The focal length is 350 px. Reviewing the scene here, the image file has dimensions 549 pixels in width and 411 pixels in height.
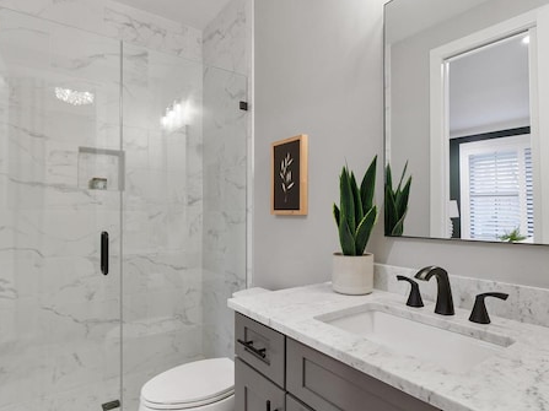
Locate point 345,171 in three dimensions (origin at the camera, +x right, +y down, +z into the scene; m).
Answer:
(0.26, -0.12, 1.26)

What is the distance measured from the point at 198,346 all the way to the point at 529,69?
220 cm

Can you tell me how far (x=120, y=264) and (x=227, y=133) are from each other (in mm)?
1017

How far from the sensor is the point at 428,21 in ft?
3.90

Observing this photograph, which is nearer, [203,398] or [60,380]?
[203,398]

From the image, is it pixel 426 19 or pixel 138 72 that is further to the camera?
pixel 138 72

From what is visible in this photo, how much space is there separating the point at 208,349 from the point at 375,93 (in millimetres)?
1834

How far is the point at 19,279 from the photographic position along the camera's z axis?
1842mm

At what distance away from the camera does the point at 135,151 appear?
212cm

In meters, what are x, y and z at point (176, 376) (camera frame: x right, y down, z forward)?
(-0.44, 0.77, 1.55)

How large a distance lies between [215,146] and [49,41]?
3.34 feet

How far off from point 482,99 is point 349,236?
1.92 ft

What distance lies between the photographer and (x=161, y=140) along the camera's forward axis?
2.21 meters

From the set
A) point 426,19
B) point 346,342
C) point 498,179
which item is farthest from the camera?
point 426,19

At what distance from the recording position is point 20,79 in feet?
6.15

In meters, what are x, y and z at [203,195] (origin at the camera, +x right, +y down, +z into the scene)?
(-0.47, -0.06, 2.34)

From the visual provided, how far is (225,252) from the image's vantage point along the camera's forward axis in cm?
219

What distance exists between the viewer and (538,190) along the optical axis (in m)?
0.91

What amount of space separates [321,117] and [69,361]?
1844 mm

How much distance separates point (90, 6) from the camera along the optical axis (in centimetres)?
233

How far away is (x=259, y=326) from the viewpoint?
3.40ft

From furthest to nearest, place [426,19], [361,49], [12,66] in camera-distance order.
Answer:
1. [12,66]
2. [361,49]
3. [426,19]

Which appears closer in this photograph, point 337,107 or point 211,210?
point 337,107
